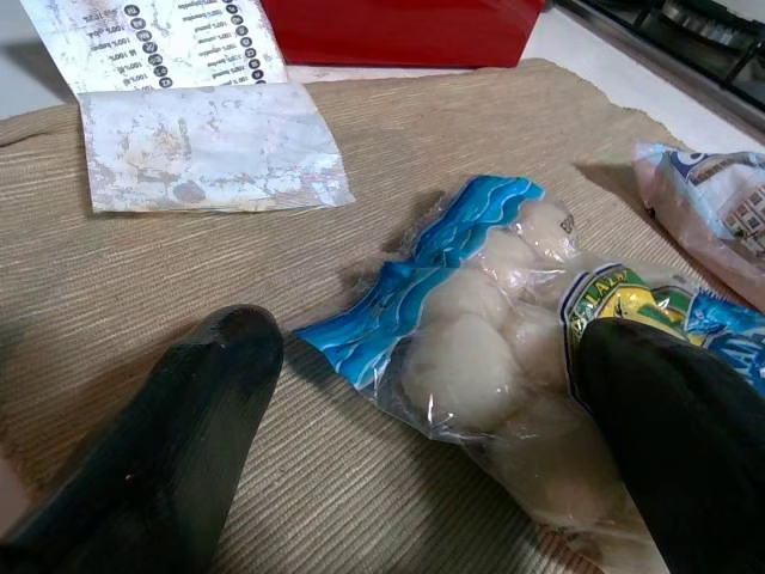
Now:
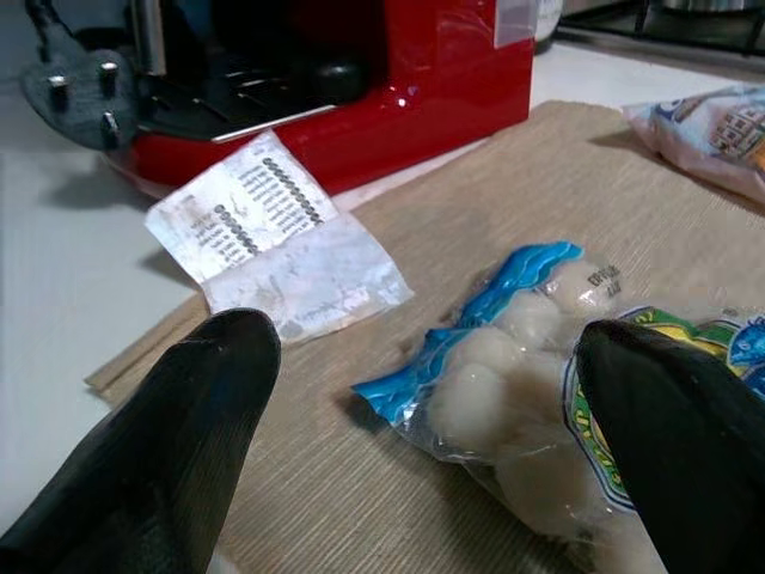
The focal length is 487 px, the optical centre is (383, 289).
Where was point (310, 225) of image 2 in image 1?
[249, 81]
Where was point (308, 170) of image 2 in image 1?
[267, 15]
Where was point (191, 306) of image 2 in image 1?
[56, 118]
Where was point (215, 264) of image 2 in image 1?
[108, 82]
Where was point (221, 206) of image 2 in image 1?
[136, 8]
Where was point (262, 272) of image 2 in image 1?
[171, 110]
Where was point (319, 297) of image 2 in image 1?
[238, 165]
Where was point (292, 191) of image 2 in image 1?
[237, 30]
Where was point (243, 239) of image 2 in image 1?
[155, 65]
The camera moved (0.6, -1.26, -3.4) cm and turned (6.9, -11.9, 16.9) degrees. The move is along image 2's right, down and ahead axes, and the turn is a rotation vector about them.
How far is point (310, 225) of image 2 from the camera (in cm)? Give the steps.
In image 1: (249, 81)
Lens distortion: small
With the camera's turn undone = (249, 81) rotated by (-6.9, 11.9, -16.9) degrees = (314, 183)
Parallax in y = 183 - 225 = -42 px
Pixels from centre = 183 - 289 = -106 px
Depth = (focal length * move down - pixels from centre * move ahead) / parallax = (487 * (-1.26) - (-106) * (-3.4)) / (-42) = (-613.62 - 360.4) / (-42) = -974.02 / (-42) = 23.2 cm
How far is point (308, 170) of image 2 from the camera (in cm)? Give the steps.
In image 1: (267, 15)
Lens distortion: small
With the camera's turn undone = (267, 15) rotated by (-6.9, 11.9, -16.9) degrees = (313, 123)
Parallax in y = 123 - 170 = -47 px
Pixels from centre = 123 - 289 = -166 px
Depth = (focal length * move down - pixels from centre * move ahead) / parallax = (487 * (-1.26) - (-166) * (-3.4)) / (-47) = (-613.62 - 564.4) / (-47) = -1178.02 / (-47) = 25.1 cm
